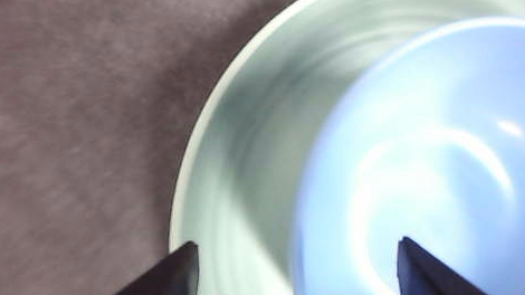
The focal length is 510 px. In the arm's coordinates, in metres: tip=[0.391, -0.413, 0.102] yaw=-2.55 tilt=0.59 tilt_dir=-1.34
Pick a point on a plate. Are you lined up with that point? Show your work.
Plate: pixel (258, 142)
Spot straight below the gripper: (289, 251)
Error right in the image ~ -0.002 m
Error up in the image ~ 0.038 m
Image right, in the arm's axes = (cos(yaw), sin(yaw)) = (cos(-2.55), sin(-2.55)) = (-0.830, -0.558)
Image up, in the arm's axes = (-sin(yaw), cos(yaw)) = (0.558, -0.830)
Move = error right * image right + error up * image up = -0.002 * (-0.830, -0.558) + 0.038 * (0.558, -0.830) = (0.023, -0.030) m
New position = tip + move = (0.391, -0.413) + (0.023, -0.030) = (0.414, -0.443) m
Distance to move = sqrt(0.023**2 + (-0.030)**2) = 0.038 m
Lined up (within 0.02 m)? 0.038 >= 0.02, so no
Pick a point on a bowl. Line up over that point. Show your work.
Bowl: pixel (493, 199)
Spot straight below the gripper: (289, 251)
Error right in the image ~ 0.094 m
Error up in the image ~ 0.018 m
Image right, in the arm's axes = (cos(yaw), sin(yaw)) = (cos(-2.55), sin(-2.55)) = (-0.830, -0.558)
Image up, in the arm's axes = (-sin(yaw), cos(yaw)) = (0.558, -0.830)
Move = error right * image right + error up * image up = 0.094 * (-0.830, -0.558) + 0.018 * (0.558, -0.830) = (-0.068, -0.067) m
New position = tip + move = (0.391, -0.413) + (-0.068, -0.067) = (0.323, -0.480) m
Distance to move = sqrt((-0.068)**2 + (-0.067)**2) = 0.095 m
Lined up to begin with (within 0.02 m)? 0.095 >= 0.02, so no
